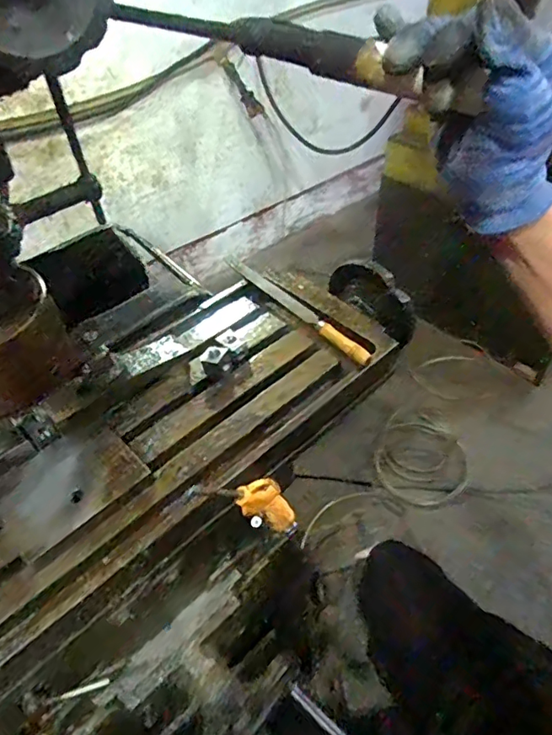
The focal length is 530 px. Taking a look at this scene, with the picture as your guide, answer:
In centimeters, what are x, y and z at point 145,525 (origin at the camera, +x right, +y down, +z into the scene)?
(-12.7, 15.4, 52.2)

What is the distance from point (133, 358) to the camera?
596mm

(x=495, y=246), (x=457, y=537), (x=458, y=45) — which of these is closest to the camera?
(x=458, y=45)

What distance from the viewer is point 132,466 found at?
0.523 m

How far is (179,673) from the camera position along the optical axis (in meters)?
0.582

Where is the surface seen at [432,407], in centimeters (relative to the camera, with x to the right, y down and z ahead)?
(51.1, 13.2, 171.7)

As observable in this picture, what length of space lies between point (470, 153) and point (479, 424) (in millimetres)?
1563

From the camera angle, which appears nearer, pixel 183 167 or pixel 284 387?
pixel 284 387

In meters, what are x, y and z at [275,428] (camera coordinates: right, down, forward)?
(-0.001, 0.070, 0.605)

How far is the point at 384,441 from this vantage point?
1609 mm

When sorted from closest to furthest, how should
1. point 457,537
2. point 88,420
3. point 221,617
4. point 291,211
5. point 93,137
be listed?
point 88,420 → point 221,617 → point 457,537 → point 93,137 → point 291,211

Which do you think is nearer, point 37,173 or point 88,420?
point 88,420

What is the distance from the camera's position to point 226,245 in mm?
2182

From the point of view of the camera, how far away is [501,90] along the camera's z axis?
24.3 cm

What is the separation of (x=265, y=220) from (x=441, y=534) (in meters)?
1.444

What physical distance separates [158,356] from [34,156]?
1175 mm

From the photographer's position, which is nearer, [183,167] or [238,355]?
[238,355]

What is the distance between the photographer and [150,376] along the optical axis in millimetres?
602

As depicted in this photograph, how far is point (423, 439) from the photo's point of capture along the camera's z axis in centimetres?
163.2

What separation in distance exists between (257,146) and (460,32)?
1.905 metres

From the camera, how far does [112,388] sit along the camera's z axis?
578 mm

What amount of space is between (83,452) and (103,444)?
2.0 cm

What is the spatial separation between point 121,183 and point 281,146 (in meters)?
0.818
